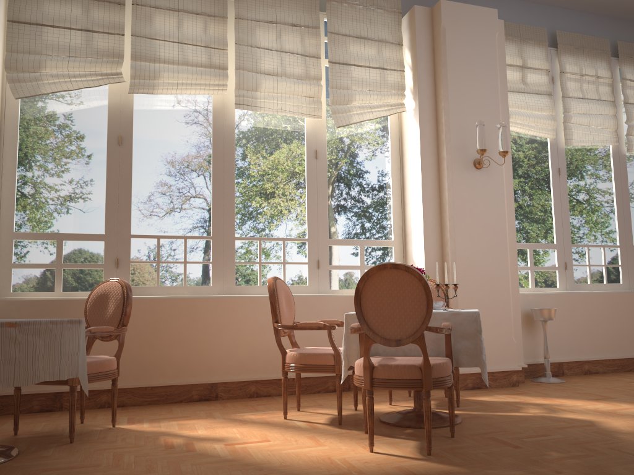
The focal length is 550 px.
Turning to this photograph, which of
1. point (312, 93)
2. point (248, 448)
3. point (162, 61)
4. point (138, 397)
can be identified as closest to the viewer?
point (248, 448)

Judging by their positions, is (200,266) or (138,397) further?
(200,266)

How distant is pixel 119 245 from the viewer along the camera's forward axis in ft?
14.2

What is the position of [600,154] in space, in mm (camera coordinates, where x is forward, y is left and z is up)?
(5988, -3089, 981)

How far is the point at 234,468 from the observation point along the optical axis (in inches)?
97.6

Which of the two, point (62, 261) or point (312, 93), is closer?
point (62, 261)

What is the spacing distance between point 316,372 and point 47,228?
2392 millimetres

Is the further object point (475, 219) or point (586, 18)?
point (586, 18)

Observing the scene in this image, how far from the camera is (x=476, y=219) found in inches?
189

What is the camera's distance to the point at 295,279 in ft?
15.6

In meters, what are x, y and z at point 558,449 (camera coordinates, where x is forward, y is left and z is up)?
(2.71, -1.19, -1.01)

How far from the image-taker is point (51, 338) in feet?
9.03

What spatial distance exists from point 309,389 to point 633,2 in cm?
549

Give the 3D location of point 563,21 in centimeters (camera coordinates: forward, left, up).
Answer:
(615, -276, 250)

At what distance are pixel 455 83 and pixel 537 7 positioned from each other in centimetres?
204

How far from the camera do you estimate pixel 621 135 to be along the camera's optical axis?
6.10m

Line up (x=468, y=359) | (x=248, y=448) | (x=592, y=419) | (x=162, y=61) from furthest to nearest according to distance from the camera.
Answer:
(x=162, y=61) → (x=592, y=419) → (x=468, y=359) → (x=248, y=448)

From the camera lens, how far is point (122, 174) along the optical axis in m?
4.41

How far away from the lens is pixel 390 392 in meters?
3.97

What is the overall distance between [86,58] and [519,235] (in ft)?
14.0

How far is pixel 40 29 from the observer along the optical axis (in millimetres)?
4143

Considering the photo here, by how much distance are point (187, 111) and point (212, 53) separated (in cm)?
52

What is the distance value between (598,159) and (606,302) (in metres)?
1.56
